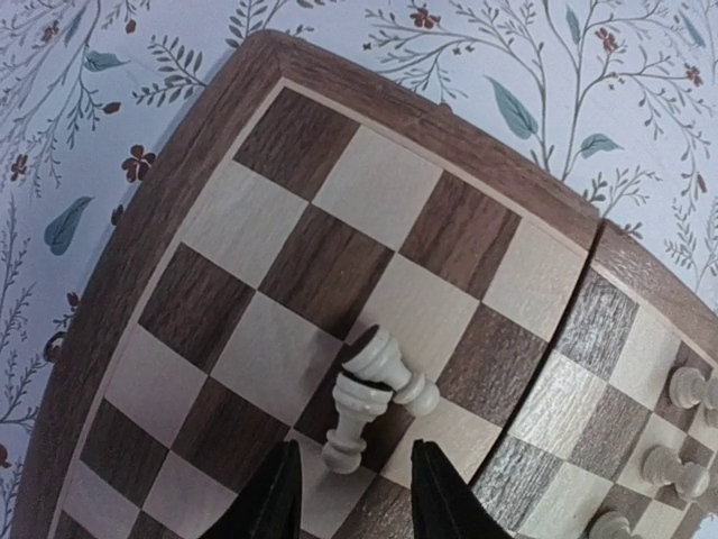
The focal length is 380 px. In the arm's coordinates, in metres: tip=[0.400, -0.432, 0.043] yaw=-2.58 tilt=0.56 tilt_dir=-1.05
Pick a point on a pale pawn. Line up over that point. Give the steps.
Pale pawn: at (611, 524)
Going straight down, the gripper lands at: (357, 454)
Error right in the picture ≈ 0.093 m
Error up in the picture ≈ -0.043 m
Picture right, in the arm's axes = (cos(yaw), sin(yaw)) = (cos(-2.58), sin(-2.58)) = (-0.846, -0.533)
Picture up, in the arm's axes = (-sin(yaw), cos(yaw)) = (0.533, -0.846)
Move = error right · picture right + error up · picture up = 0.093 · (-0.846, -0.533) + (-0.043) · (0.533, -0.846) = (-0.102, -0.013) m
New position = tip + move = (0.400, -0.432) + (-0.102, -0.013) = (0.298, -0.445) m
Distance to move = √((-0.102)² + (-0.013)²) = 0.103 m
Lined up already (within 0.02 m)? 0.103 ≥ 0.02, so no
